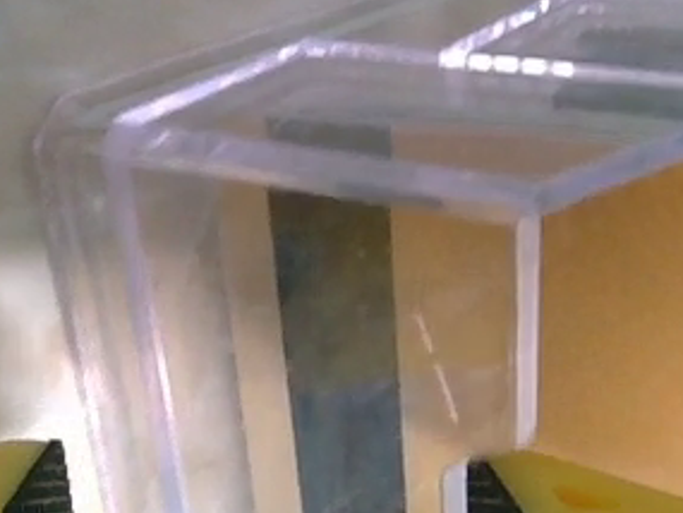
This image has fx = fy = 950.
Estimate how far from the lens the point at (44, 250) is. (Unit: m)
0.097 meters
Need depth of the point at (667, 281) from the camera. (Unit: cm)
8.9 centimeters
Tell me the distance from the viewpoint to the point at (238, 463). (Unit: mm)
124 millimeters
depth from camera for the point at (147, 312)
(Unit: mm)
109 millimeters
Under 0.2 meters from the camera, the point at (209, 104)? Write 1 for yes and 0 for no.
1
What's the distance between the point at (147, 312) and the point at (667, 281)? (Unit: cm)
5.6 centimeters
